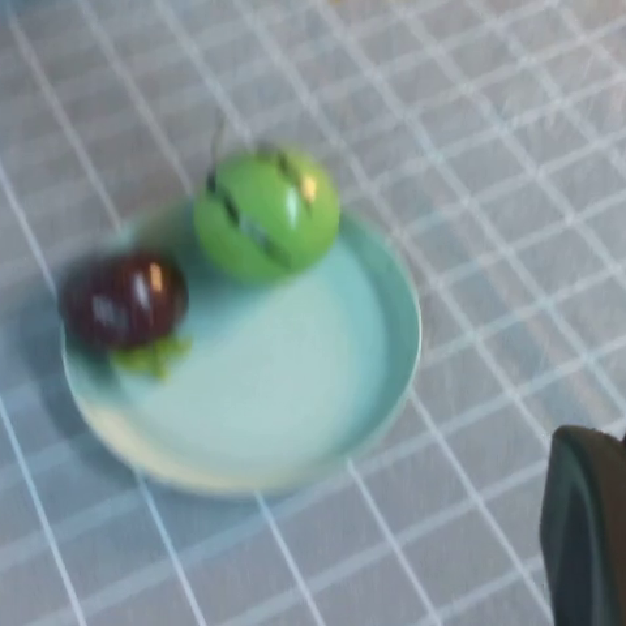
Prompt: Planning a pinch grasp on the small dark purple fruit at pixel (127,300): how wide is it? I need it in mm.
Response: 60 millimeters

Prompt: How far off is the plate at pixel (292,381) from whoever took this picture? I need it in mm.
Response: 413 millimeters

